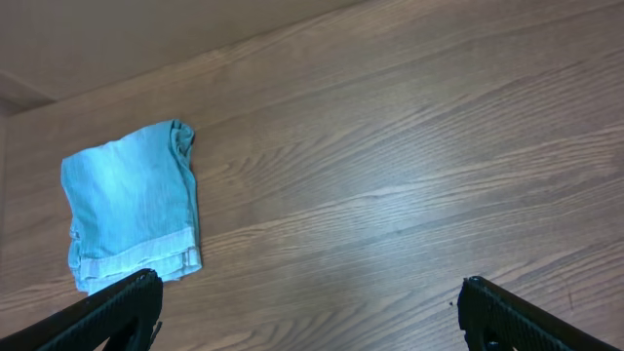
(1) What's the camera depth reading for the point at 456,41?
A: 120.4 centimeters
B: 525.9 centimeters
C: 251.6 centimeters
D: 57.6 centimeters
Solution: D: 57.6 centimeters
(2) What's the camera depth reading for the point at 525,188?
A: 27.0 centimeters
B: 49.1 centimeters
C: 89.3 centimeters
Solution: B: 49.1 centimeters
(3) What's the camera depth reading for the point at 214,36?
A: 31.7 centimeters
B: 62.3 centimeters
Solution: B: 62.3 centimeters
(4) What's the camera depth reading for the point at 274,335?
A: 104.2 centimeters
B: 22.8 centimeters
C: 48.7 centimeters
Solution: C: 48.7 centimeters
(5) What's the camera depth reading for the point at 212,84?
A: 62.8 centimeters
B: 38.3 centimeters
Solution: A: 62.8 centimeters
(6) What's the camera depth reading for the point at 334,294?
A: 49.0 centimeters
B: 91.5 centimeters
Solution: A: 49.0 centimeters
